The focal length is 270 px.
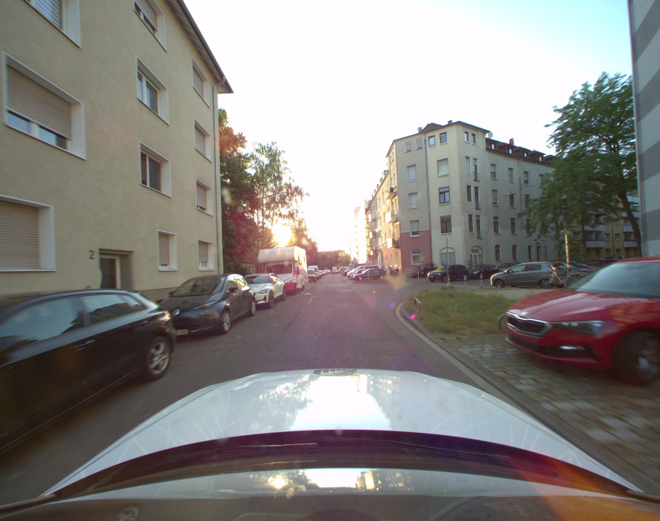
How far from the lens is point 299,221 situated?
3118 centimetres

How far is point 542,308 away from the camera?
388 centimetres

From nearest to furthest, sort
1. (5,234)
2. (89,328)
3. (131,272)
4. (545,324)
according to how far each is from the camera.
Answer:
(89,328) < (545,324) < (5,234) < (131,272)

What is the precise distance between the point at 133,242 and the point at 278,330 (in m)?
6.39

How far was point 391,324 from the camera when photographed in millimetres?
7290

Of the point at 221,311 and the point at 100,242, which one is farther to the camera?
the point at 100,242

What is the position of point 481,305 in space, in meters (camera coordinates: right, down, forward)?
(4.73, 1.39, 8.28)

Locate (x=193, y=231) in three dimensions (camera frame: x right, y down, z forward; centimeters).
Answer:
(-676, -143, 1340)

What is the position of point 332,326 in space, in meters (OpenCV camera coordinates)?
(0.07, 1.76, 7.20)

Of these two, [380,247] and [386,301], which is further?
[380,247]

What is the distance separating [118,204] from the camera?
8.79m

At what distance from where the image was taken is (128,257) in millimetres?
9209

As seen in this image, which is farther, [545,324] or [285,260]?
[285,260]

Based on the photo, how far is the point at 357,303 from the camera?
38.7ft

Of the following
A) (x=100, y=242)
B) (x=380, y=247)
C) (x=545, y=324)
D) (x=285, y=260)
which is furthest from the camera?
(x=380, y=247)

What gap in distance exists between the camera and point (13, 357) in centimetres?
222

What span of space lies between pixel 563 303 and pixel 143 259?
38.6 feet

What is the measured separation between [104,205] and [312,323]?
7.21 m

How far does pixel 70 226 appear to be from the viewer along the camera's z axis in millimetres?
7136

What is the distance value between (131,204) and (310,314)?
722 cm

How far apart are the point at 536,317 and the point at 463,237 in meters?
30.0

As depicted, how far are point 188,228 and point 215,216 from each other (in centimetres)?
325

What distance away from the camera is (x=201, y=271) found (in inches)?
547
